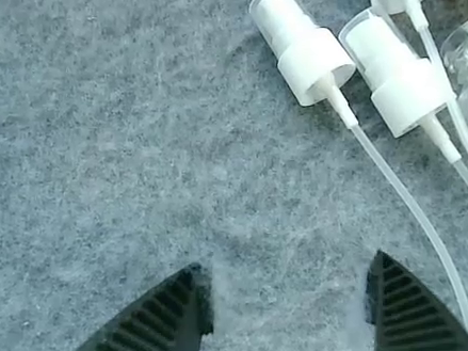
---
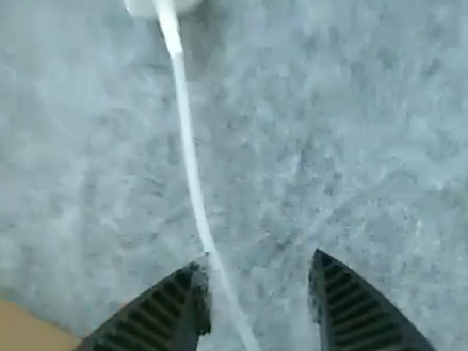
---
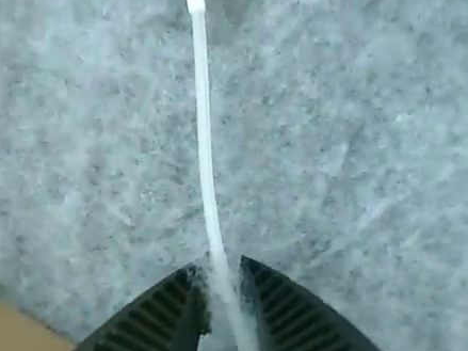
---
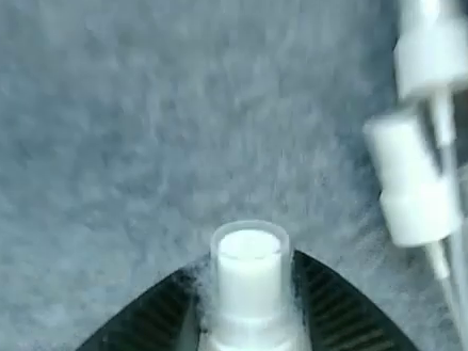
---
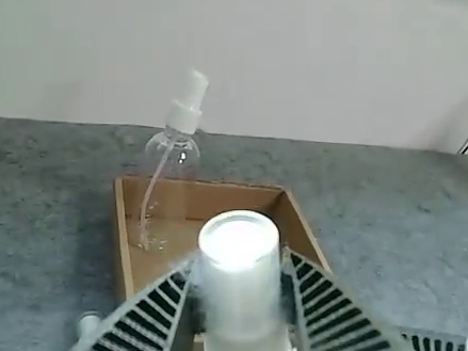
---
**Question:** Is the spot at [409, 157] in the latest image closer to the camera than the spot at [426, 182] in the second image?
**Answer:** no

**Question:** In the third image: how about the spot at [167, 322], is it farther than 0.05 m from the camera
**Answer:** yes

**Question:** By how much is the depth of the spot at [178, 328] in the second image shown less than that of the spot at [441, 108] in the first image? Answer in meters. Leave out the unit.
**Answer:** 0.053

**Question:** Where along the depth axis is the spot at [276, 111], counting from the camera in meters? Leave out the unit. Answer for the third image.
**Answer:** 0.126

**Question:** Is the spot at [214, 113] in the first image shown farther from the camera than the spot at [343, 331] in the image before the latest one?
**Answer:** yes

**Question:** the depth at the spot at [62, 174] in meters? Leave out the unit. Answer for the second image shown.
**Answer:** 0.159

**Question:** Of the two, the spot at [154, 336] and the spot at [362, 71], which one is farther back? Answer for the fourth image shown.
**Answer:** spot at [362, 71]

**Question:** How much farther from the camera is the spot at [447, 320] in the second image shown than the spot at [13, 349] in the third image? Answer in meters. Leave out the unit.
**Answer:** 0.021

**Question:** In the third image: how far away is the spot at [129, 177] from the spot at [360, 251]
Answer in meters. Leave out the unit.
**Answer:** 0.065

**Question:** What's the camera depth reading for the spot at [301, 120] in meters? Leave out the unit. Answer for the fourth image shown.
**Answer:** 0.172

